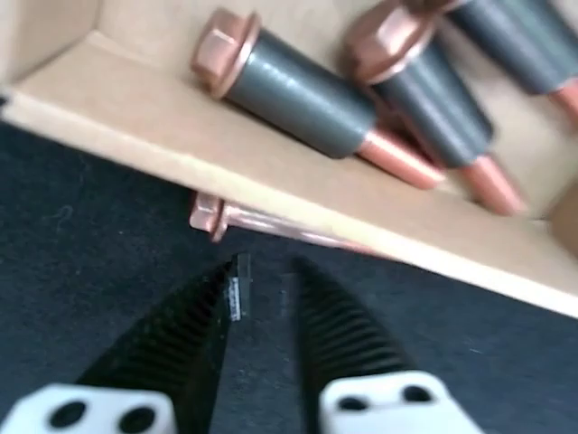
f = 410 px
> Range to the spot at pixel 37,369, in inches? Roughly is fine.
7 in
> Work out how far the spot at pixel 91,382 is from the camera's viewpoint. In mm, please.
78 mm
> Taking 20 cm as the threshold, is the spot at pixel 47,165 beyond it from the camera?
no
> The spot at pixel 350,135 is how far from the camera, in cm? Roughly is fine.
11 cm
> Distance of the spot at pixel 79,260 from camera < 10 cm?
no
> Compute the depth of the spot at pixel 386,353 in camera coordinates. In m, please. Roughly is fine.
0.09 m
